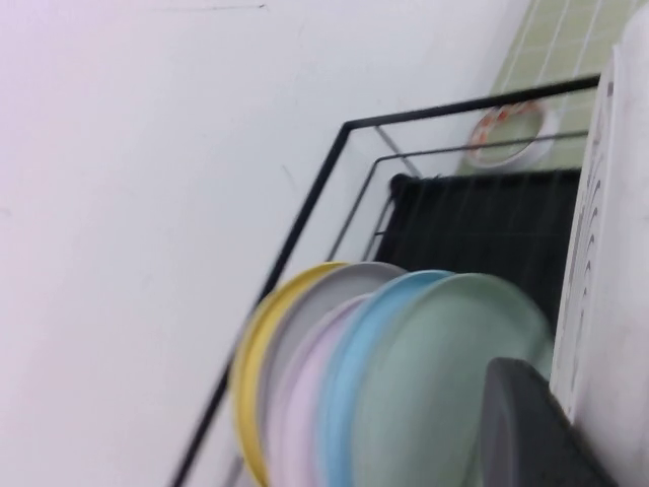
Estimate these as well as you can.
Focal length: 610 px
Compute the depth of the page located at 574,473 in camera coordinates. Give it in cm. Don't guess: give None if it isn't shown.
None
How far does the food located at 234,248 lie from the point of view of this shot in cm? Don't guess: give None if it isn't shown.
None
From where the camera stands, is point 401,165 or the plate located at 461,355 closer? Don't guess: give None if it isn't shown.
plate located at 461,355
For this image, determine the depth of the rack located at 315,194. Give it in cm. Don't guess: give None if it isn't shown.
60.7
